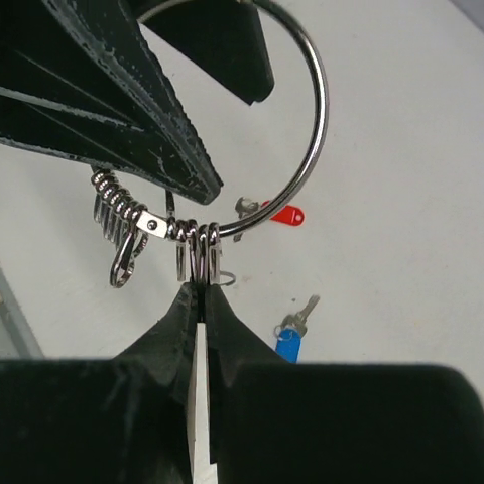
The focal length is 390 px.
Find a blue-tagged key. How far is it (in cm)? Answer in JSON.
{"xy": [292, 328], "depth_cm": 38.7}
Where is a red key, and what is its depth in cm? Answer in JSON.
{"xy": [290, 216], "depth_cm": 42.9}
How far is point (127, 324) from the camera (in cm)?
37.7
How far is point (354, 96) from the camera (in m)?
0.49
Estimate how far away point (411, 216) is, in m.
0.45
